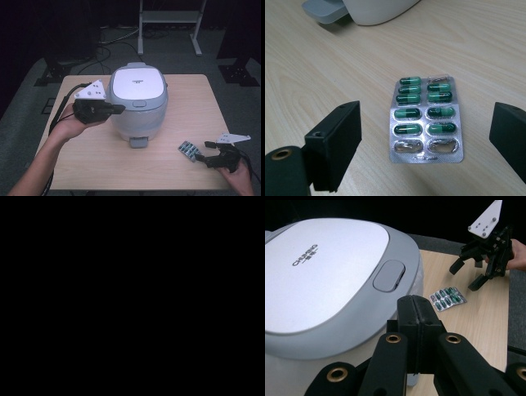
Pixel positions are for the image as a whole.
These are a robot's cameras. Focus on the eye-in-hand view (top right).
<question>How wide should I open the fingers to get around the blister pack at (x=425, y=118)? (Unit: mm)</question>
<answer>57</answer>
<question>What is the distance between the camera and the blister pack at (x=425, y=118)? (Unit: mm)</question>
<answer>144</answer>
